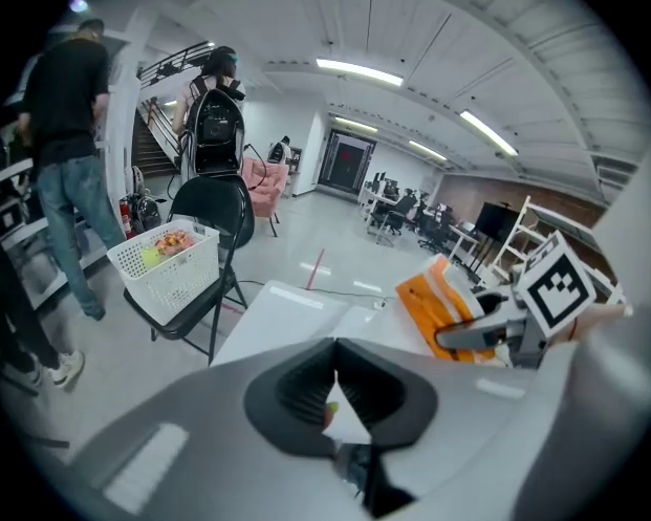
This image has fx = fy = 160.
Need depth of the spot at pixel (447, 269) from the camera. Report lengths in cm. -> About 16.5 cm
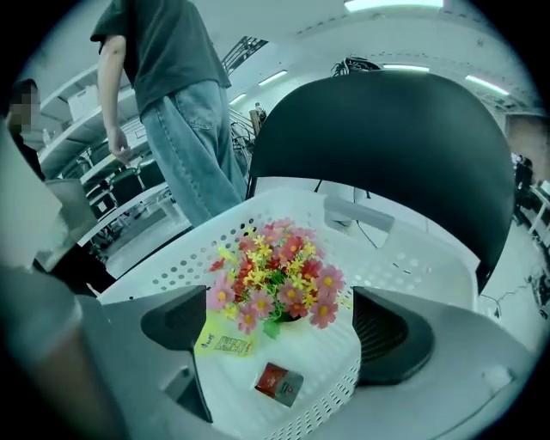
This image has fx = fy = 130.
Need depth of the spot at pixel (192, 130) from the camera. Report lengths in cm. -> About 30.1 cm
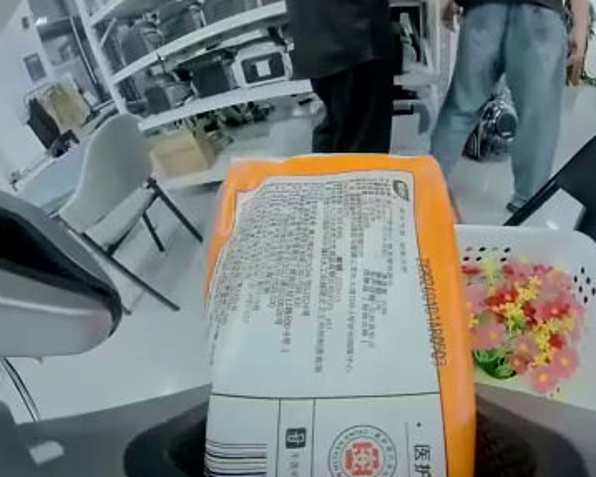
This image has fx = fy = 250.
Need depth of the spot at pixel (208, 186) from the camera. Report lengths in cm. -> About 197.4 cm
